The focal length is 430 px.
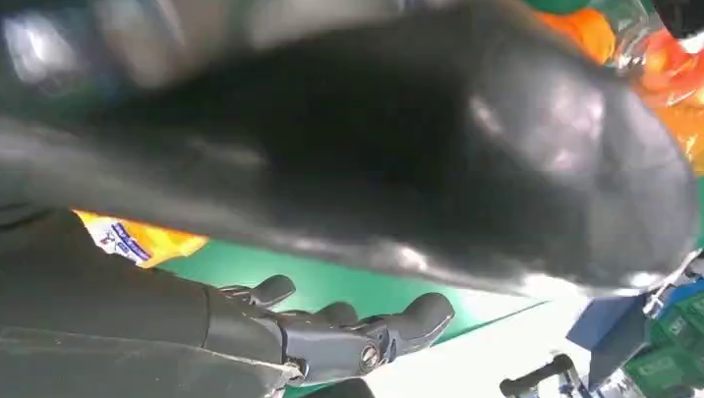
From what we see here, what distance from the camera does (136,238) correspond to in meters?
0.320

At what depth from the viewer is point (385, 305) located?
0.637m

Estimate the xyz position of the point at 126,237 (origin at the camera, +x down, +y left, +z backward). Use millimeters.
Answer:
(29, 171, -318)

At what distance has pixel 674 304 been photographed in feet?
8.479

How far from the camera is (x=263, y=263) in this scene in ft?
1.574

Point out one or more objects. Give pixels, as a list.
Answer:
- orange bottle shoulder (682, 75)

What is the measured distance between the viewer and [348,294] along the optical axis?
1.914 feet

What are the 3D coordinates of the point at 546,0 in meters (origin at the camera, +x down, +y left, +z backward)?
(-0.164, -0.161, -0.355)

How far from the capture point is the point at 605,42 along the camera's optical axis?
1.111ft

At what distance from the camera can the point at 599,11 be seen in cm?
34.9

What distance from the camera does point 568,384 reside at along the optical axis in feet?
3.594
